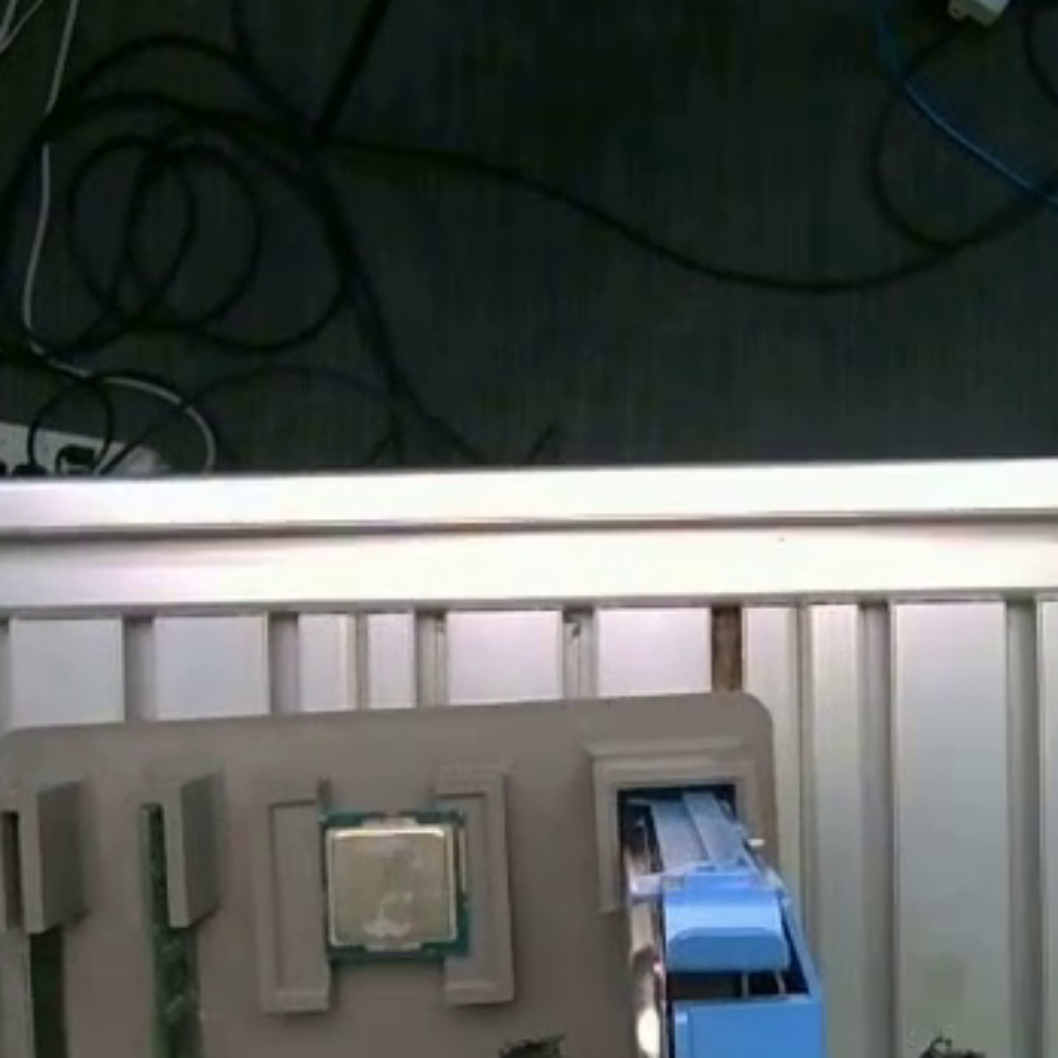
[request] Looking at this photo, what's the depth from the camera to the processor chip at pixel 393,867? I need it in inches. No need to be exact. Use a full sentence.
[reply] From where the picture was taken, the processor chip at pixel 393,867 is about 12in away.
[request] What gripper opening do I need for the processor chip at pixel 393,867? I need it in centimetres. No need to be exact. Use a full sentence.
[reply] The physical width of the processor chip at pixel 393,867 comes out to 3cm.
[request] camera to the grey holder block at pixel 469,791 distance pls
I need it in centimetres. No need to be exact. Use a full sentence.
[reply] Along the camera's viewing axis, the grey holder block at pixel 469,791 is 31cm out.
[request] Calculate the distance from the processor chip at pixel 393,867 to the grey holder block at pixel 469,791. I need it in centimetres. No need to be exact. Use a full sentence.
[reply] Between the processor chip at pixel 393,867 and the grey holder block at pixel 469,791, the distance is 3cm.
